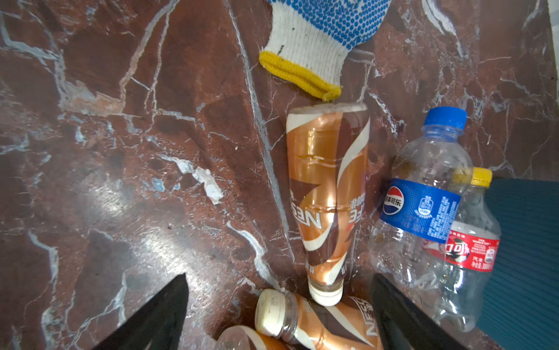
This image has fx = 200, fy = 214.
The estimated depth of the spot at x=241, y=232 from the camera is 7.0 inches.
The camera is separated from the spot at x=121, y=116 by 5.5 inches.
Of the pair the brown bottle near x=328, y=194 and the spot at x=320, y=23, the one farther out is the spot at x=320, y=23.
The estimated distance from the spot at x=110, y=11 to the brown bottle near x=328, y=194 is 7.2 inches.
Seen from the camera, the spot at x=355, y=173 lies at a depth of 5.0 inches.
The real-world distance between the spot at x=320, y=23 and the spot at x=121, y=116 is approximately 6.6 inches.
